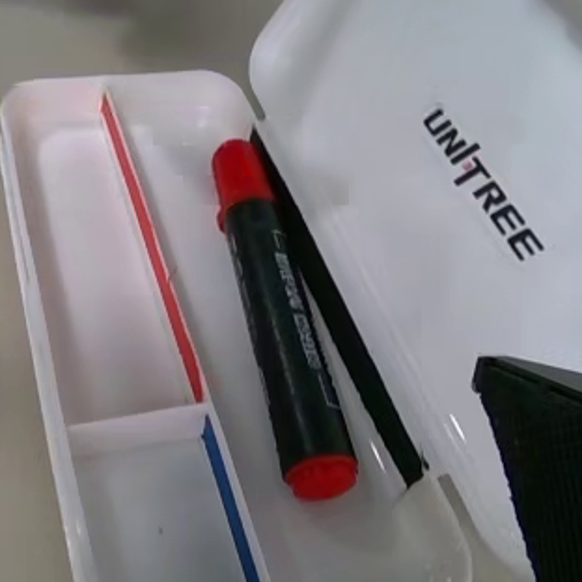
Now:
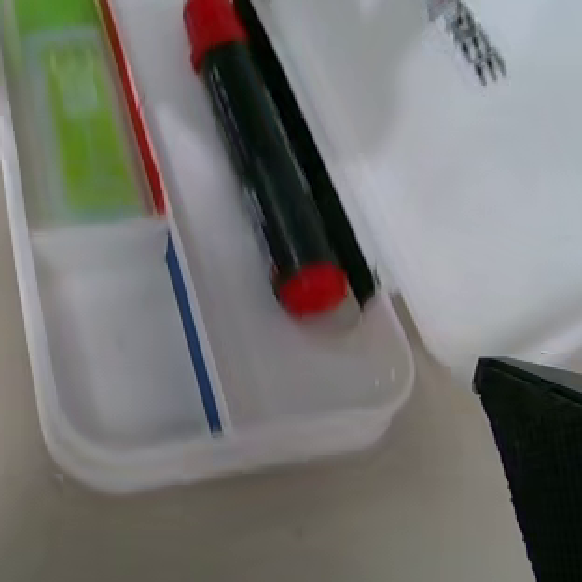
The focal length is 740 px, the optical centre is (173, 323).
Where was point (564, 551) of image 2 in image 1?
on the gripper
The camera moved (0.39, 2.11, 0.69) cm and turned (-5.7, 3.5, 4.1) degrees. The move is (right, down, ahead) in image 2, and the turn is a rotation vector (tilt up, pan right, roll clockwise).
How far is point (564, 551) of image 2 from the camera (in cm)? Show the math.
In image 1: it moves with the camera, so can't triangulate
Depth by eye ≈ 8.0 cm
